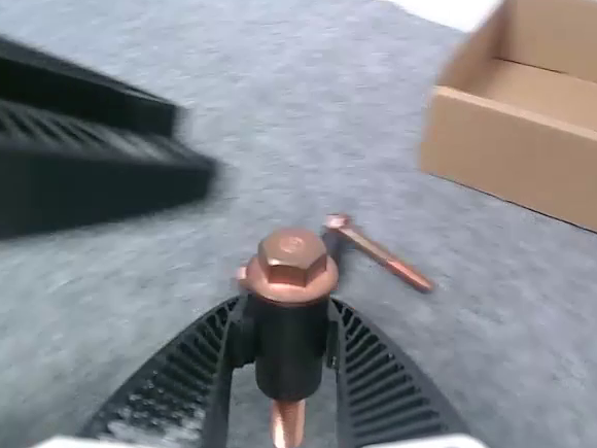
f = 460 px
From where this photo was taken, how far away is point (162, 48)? That's 46.3 cm.
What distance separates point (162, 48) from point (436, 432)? That's roughly 46.2 cm.
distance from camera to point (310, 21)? The camera is 49.3 cm from point (310, 21).
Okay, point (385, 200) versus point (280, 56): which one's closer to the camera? That's point (385, 200).
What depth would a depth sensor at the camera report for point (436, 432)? 8.2 cm, roughly.
